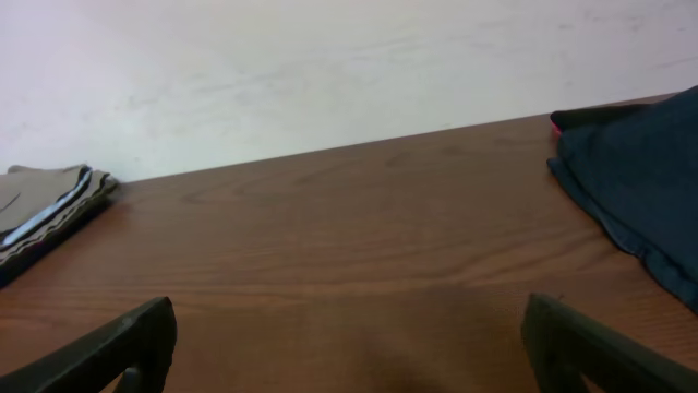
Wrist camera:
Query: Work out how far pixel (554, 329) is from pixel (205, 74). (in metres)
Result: 0.587
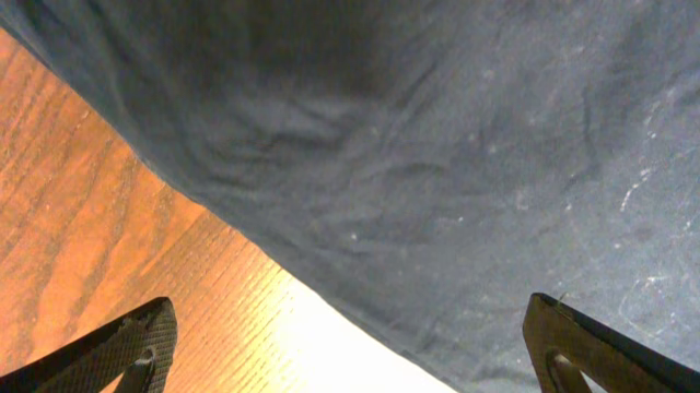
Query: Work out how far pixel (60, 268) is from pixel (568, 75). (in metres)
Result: 0.285
